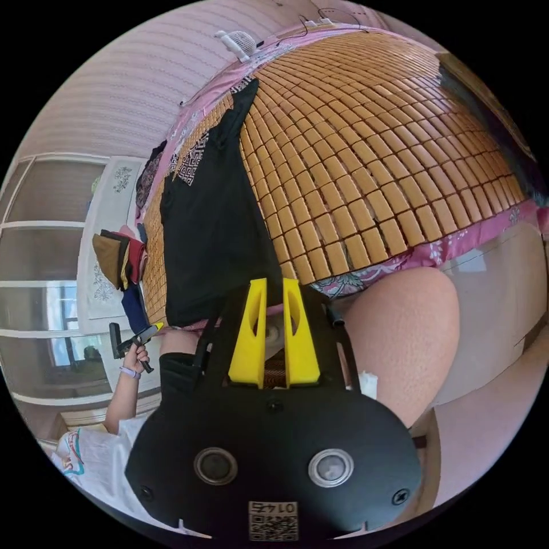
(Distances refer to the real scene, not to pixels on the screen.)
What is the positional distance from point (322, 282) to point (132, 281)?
1.048m

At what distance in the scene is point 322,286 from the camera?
0.707 feet

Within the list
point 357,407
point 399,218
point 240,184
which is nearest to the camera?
point 357,407

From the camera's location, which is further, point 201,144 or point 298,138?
point 201,144

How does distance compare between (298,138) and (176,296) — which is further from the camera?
(176,296)

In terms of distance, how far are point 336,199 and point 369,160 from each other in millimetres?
73

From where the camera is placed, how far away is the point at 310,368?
0.199 ft

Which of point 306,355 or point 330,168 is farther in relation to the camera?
point 330,168

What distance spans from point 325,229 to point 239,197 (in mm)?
176

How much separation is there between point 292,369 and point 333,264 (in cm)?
15.5

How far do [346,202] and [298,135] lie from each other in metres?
0.159

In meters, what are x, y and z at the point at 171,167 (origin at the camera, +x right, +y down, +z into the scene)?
(-0.513, -0.566, 0.600)

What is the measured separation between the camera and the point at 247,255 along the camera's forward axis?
265mm

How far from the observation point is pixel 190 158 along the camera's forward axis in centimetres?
43.9

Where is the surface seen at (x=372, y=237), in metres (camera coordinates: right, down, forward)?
(0.113, -0.048, 0.160)

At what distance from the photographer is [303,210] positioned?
0.209 meters

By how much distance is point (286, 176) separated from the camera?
0.732 ft

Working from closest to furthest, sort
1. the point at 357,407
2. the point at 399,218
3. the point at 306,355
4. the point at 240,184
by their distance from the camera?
the point at 357,407 < the point at 306,355 < the point at 399,218 < the point at 240,184

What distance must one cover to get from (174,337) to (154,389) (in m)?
1.213

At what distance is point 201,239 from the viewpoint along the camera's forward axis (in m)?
0.350

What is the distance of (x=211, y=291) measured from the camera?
32.3 centimetres

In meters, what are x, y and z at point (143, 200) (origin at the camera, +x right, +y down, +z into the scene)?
(-1.048, -0.640, 0.948)

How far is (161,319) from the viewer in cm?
56.8
